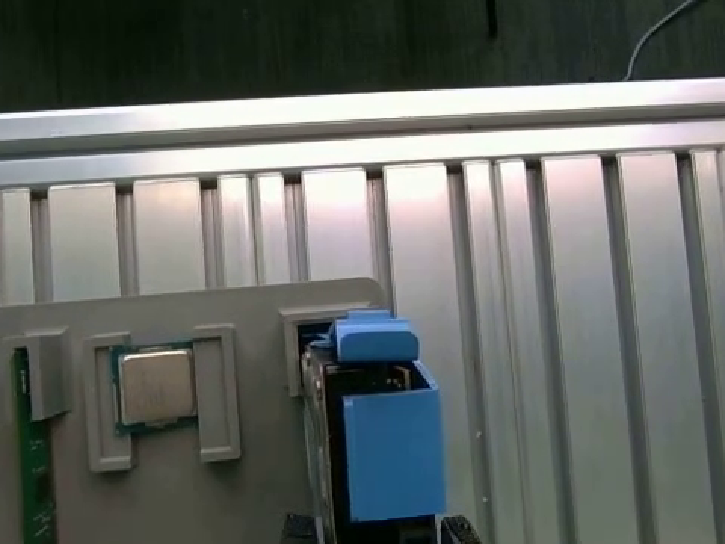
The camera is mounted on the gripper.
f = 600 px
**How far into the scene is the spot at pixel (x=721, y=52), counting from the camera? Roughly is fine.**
124 centimeters

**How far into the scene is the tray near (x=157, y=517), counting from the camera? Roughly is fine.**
26 centimeters

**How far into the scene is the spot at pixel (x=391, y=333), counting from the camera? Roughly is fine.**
12 centimeters

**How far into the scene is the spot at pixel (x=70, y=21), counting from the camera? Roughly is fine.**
107 centimeters

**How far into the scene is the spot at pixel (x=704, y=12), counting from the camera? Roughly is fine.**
125 centimeters

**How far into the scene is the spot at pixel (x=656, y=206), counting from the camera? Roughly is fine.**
31 centimeters

